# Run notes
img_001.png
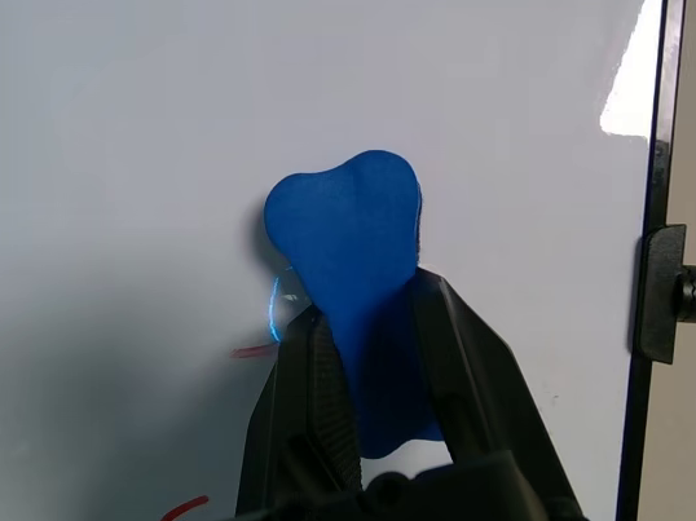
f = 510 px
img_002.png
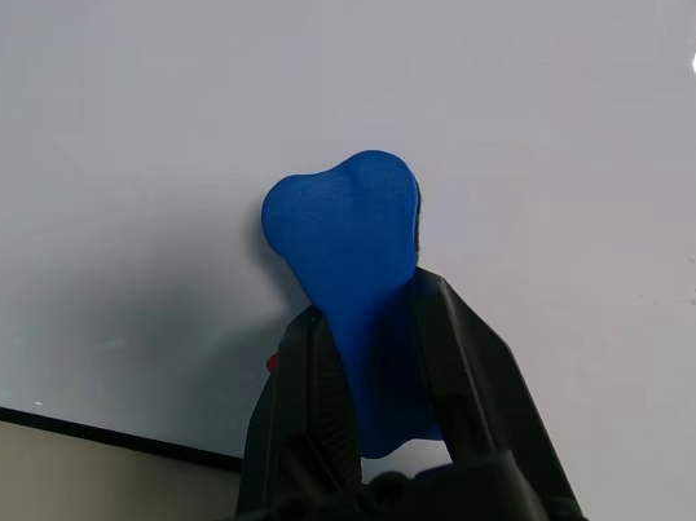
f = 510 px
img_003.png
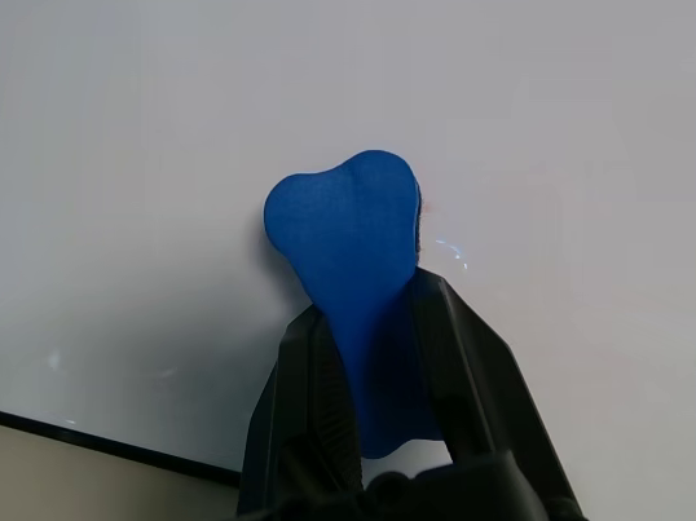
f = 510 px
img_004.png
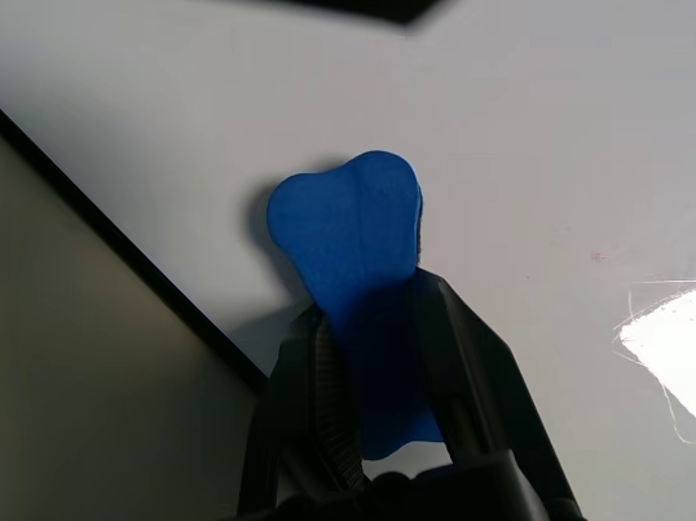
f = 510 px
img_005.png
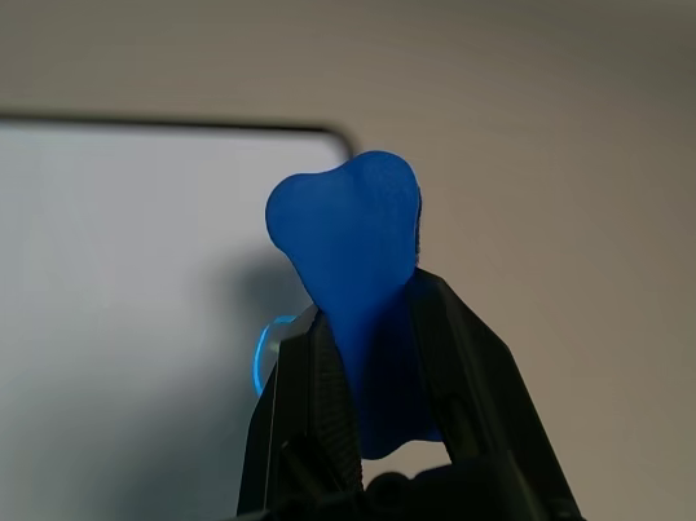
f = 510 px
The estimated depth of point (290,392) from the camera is 4.1 inches.
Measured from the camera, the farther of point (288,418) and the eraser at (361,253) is the eraser at (361,253).
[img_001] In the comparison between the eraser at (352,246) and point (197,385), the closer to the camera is the eraser at (352,246).
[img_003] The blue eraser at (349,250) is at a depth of 5.0 inches.
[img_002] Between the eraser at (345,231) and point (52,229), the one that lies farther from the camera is point (52,229).
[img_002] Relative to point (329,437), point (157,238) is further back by 2.8 inches.
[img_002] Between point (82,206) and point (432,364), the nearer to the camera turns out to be point (432,364).
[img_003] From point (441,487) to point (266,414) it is 1.8 inches.
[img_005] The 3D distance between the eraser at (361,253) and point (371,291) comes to 0.4 inches.
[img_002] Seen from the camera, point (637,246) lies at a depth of 5.9 inches.
